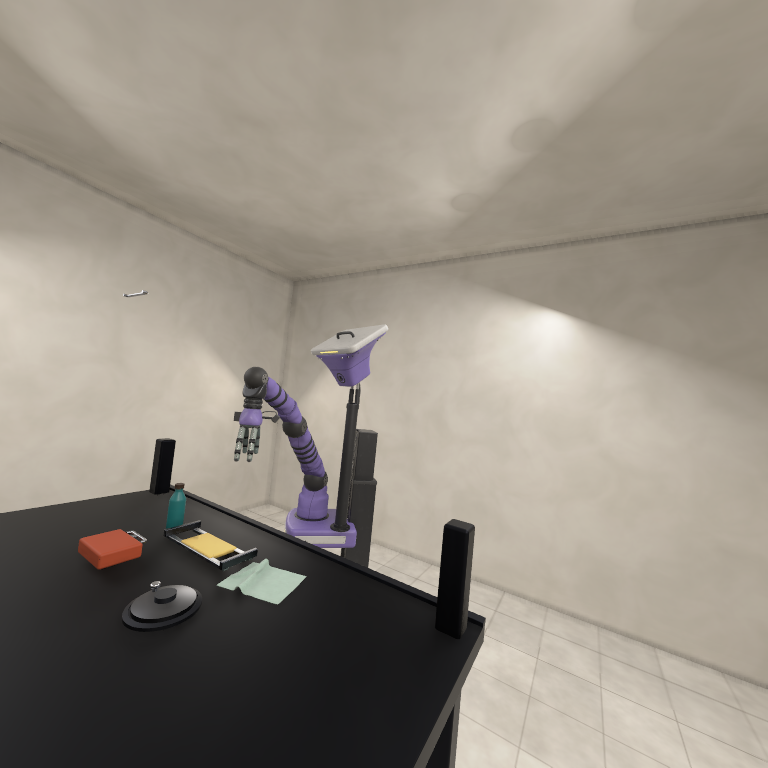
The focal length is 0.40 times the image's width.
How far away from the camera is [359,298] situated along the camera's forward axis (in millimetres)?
3527

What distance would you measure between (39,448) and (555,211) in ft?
12.49

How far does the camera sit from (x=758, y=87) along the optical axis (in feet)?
4.20

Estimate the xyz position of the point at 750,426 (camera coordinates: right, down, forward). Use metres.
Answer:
(2.141, 0.248, 1.940)

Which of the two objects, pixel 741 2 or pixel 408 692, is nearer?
pixel 408 692

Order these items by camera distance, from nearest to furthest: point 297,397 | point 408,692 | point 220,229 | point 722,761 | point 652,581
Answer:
1. point 408,692
2. point 722,761
3. point 652,581
4. point 220,229
5. point 297,397

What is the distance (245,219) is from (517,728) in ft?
11.55

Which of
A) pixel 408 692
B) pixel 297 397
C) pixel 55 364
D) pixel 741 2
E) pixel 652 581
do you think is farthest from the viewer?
pixel 297 397

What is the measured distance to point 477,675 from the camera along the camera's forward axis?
1.71 meters

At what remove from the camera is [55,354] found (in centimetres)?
230.2

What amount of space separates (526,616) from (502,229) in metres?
2.73

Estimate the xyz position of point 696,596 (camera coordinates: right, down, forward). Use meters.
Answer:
(1.873, 1.274, 1.991)

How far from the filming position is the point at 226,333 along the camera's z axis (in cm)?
336.9

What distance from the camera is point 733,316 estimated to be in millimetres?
2021

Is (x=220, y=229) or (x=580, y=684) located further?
(x=220, y=229)

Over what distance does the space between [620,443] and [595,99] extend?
194.8cm

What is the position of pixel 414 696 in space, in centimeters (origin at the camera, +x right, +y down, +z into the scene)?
(6.1, 62.2, 66.1)

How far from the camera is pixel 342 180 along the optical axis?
207.7 cm

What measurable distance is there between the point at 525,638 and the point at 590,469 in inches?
45.56

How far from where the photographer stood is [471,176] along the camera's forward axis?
1.93 m

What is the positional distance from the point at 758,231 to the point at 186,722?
3.32m

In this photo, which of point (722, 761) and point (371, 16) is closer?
point (371, 16)

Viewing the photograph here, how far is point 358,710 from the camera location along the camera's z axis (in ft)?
2.03
